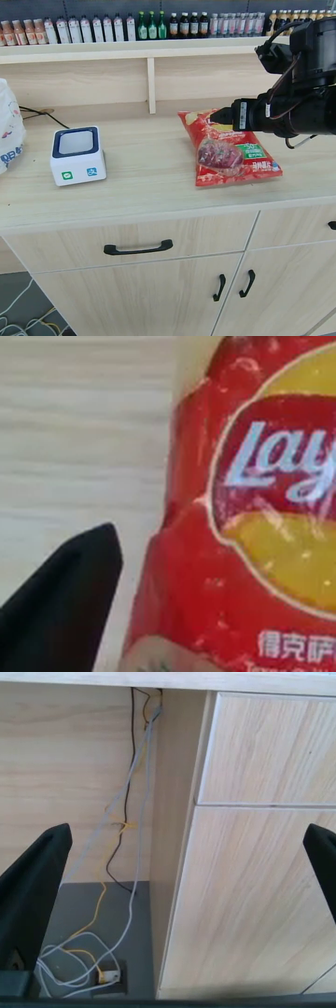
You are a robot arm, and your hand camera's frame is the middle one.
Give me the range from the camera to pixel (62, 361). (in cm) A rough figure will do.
32 centimeters
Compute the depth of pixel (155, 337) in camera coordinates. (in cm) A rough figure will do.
31 centimeters
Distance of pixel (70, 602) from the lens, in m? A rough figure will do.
0.10 meters
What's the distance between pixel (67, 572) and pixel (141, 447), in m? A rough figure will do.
0.18 meters
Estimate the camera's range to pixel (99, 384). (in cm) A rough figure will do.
31 centimeters
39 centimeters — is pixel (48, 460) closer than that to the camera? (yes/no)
Yes
